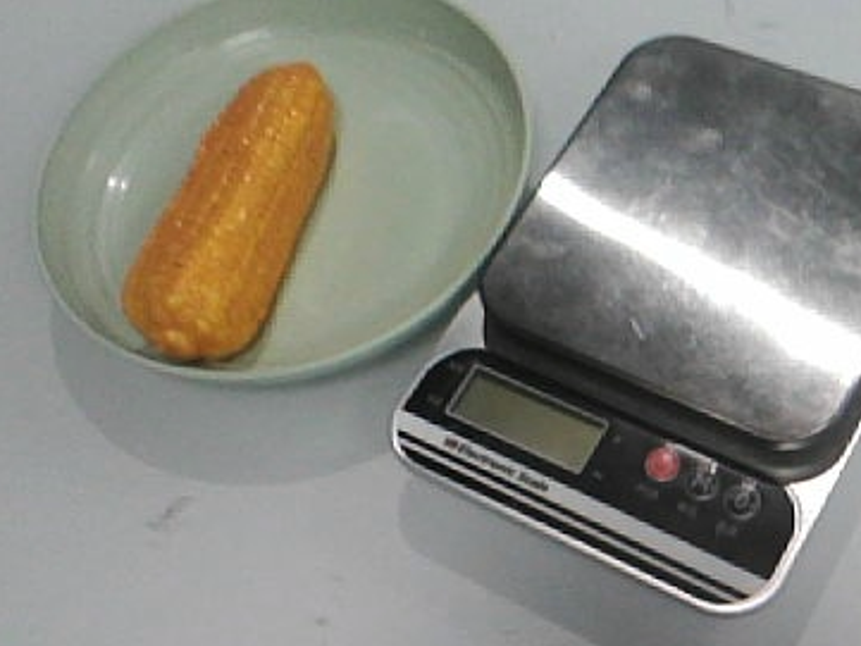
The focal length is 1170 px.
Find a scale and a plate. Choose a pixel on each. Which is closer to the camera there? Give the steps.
Scale: at (700, 301), depth ≈ 39.5 cm
Plate: at (423, 189), depth ≈ 47.3 cm
Comparison: 39.5 < 47.3
Closer to the camera: scale
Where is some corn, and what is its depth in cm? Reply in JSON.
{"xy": [211, 265], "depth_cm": 41.8}
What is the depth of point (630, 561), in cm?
37.2
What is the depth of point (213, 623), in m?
0.405
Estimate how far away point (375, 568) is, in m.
0.407
